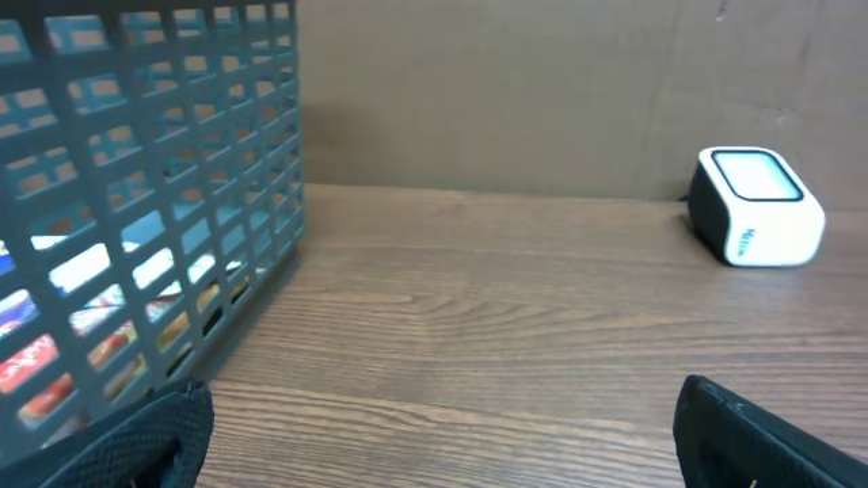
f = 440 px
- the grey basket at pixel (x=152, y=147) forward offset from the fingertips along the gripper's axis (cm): 13.7
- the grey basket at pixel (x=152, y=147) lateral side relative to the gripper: left
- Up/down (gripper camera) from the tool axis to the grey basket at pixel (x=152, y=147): up
